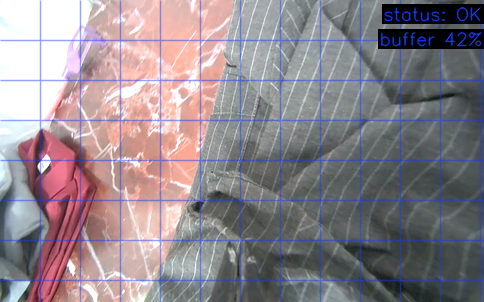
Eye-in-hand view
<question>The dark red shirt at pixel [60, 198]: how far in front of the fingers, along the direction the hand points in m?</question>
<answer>approximately 0.142 m</answer>
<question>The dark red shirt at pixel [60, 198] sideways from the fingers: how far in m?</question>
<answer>left by 0.264 m</answer>
